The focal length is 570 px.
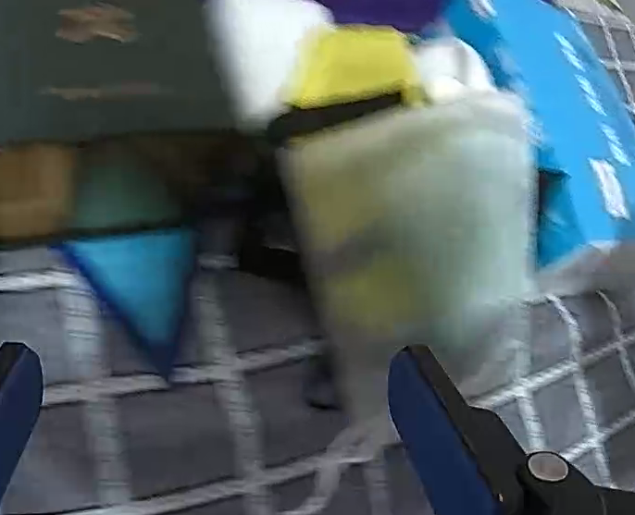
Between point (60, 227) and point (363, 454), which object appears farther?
point (363, 454)

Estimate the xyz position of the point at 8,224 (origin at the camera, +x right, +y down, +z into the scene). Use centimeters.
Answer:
(-9.2, -0.9, 15.3)

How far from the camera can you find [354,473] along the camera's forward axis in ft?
0.61

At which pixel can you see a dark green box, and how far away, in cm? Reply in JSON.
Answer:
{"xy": [78, 34], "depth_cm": 13.8}

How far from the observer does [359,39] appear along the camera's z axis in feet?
0.61

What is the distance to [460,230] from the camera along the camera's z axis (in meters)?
0.18

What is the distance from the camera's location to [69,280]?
0.567ft

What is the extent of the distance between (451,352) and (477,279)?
27mm

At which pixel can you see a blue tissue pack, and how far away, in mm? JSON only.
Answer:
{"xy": [578, 117], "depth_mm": 239}

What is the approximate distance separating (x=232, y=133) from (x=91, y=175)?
0.04 meters

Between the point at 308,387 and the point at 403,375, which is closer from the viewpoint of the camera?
the point at 403,375

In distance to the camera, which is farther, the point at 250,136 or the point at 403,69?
the point at 403,69

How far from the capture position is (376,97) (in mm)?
191

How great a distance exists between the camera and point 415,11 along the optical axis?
0.932ft

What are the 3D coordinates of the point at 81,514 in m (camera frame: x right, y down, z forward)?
(-0.064, 0.076, 0.143)

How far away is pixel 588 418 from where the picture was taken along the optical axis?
0.25 meters

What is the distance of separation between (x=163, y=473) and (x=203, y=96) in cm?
11.2

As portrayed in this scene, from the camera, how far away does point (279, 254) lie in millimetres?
202

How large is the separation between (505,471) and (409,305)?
0.350 ft

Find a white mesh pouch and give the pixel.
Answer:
(411, 210)
